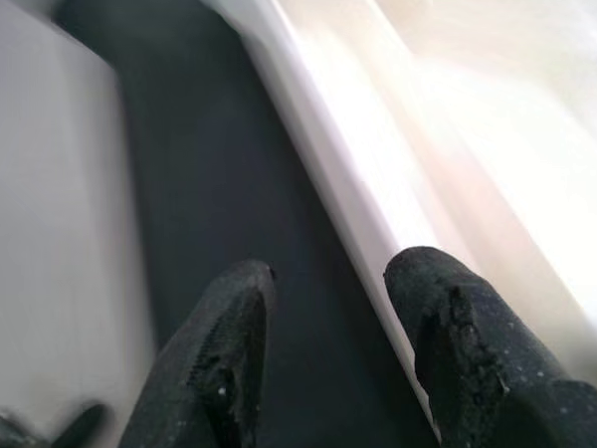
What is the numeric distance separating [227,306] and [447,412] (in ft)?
0.141

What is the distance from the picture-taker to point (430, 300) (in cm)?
7.6

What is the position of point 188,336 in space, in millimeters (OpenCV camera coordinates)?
(-18, 19, 68)

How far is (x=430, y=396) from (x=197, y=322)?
0.149ft

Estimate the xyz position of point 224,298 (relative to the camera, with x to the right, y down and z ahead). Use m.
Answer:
(-0.014, 0.014, 0.077)

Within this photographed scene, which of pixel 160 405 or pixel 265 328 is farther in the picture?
pixel 265 328

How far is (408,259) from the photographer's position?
3.59 inches

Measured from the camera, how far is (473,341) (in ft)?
0.207

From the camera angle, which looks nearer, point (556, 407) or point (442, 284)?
point (556, 407)

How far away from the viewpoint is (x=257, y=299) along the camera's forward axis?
80mm

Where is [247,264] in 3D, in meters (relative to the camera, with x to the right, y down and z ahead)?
(-0.011, 0.009, 0.090)

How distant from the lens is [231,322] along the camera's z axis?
71 mm

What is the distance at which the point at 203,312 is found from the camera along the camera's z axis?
2.89 inches

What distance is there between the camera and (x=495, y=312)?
6.5cm

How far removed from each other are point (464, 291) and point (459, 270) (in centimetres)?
1.0

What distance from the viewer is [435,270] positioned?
0.081 metres

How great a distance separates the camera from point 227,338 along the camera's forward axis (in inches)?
2.65

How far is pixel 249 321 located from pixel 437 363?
0.035 meters
